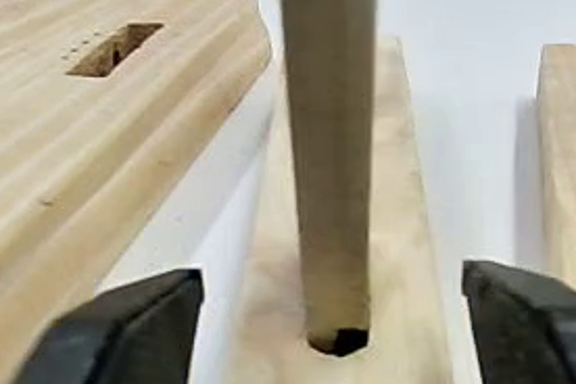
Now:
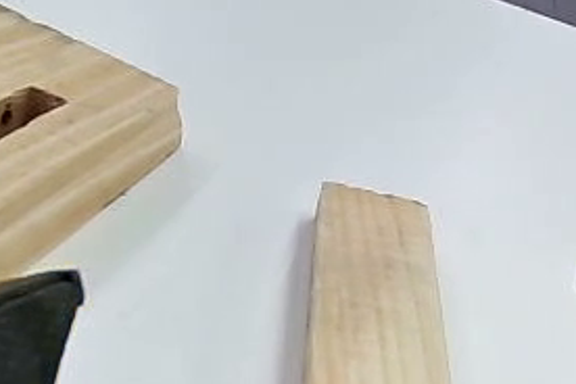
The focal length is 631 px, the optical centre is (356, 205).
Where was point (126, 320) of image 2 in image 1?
hidden
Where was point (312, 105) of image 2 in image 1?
[493, 11]
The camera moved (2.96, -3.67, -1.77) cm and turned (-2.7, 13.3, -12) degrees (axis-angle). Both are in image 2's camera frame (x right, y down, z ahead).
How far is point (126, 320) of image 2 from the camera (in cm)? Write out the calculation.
Match in image 1: hidden, so can't triangulate
Depth by eye ≈ 16.3 cm
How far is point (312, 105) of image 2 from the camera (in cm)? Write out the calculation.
Match in image 1: (493, 11)
Lens distortion: small
Corrected for the turn = (493, 11) rotated by (2.7, -13.3, 12) degrees = (386, 2)
Parallax in y = 2 - 105 = -103 px
Pixels from centre = 2 - 205 = -203 px
Depth = (focal length * move down - pixels from centre * move ahead) / parallax = (631 * (-3.67) - (-203) * (-1.77)) / (-103) = (-2315.77 - 359.31) / (-103) = -2675.08 / (-103) = 26.0 cm
